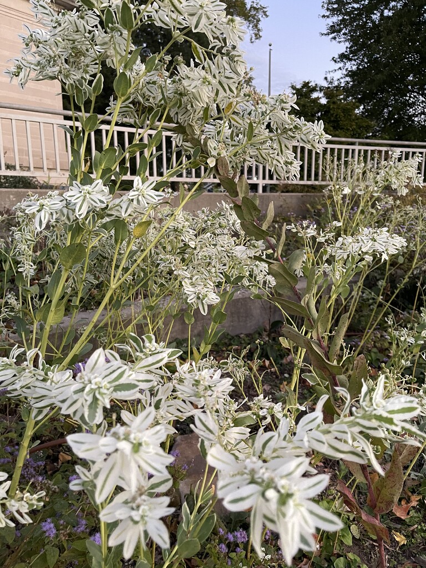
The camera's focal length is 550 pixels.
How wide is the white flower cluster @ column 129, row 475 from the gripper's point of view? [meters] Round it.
Best guess: 0.08 meters.
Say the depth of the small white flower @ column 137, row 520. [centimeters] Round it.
I'd estimate 44 centimeters.
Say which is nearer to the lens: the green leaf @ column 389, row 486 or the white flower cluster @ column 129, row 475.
The white flower cluster is the nearer one.
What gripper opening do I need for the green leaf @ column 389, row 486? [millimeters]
roughly 38 millimeters
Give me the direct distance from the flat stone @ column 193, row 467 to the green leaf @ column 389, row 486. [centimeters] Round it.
That's roughly 43 centimeters.
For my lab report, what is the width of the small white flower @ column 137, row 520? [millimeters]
About 57 millimeters across.
